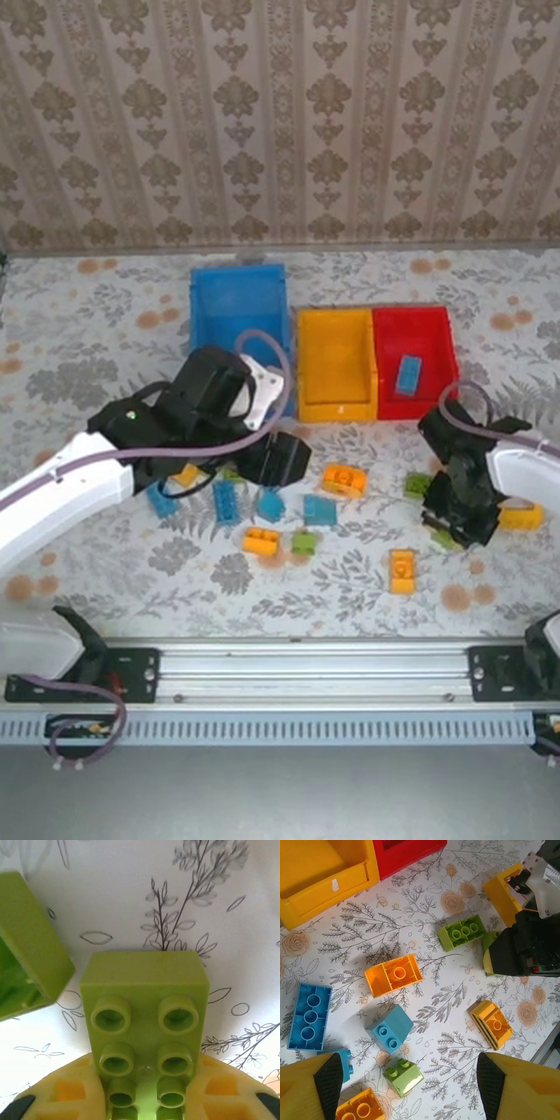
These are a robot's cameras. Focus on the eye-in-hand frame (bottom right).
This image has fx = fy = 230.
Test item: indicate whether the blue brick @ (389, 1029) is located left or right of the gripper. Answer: left
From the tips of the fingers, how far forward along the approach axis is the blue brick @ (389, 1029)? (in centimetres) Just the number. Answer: 11.5
